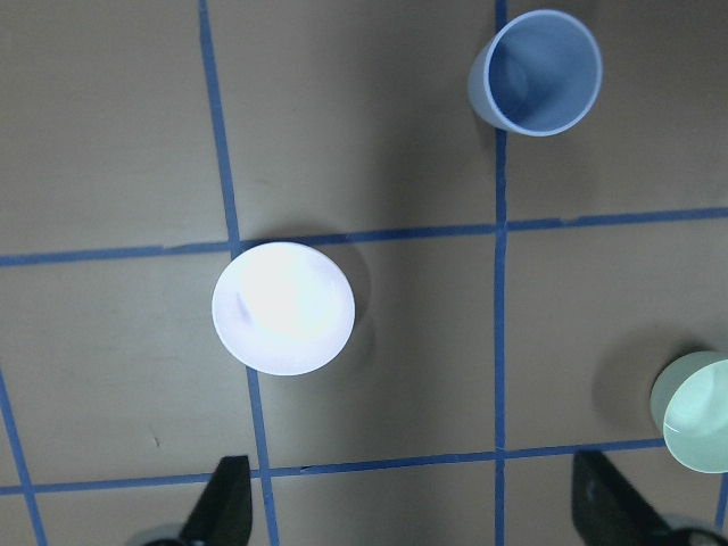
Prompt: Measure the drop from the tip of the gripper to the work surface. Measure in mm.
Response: 325mm.

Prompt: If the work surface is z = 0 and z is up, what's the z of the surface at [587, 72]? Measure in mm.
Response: 86mm.

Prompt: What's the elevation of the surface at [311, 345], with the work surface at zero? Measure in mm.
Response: 16mm.

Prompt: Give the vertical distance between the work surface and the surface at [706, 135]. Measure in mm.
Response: 0mm.

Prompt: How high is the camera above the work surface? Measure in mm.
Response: 464mm.

